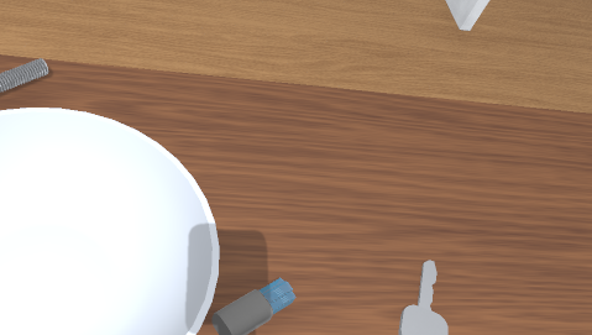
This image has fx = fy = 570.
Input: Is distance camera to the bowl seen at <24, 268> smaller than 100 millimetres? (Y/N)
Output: N
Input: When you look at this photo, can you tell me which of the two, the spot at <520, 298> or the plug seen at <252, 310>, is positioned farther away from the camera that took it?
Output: The spot at <520, 298> is the more distant one.
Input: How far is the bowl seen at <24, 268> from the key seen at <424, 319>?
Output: Approximately 192 millimetres.
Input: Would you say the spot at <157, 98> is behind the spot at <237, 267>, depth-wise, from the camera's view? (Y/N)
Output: Y
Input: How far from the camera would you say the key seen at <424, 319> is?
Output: Close to 288 millimetres.
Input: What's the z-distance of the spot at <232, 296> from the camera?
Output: Its depth is about 267 millimetres.
